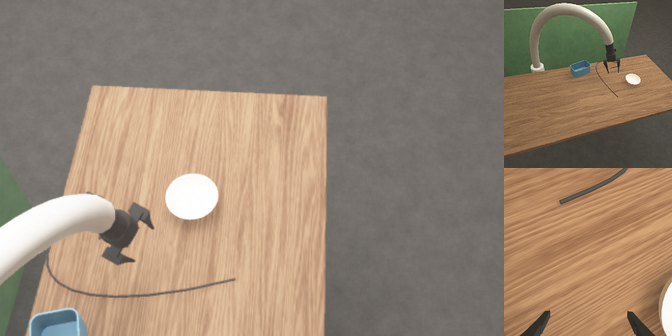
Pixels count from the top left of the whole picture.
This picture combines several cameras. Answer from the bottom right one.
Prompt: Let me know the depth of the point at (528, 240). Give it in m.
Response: 0.158

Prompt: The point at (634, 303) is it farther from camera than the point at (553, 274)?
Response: Yes.

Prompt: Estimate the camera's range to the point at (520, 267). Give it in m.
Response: 0.158

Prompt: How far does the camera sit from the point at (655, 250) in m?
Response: 0.198

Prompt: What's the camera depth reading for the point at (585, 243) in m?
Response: 0.173

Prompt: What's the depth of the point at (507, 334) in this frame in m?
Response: 0.159

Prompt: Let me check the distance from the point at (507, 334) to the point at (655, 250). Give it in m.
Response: 0.184

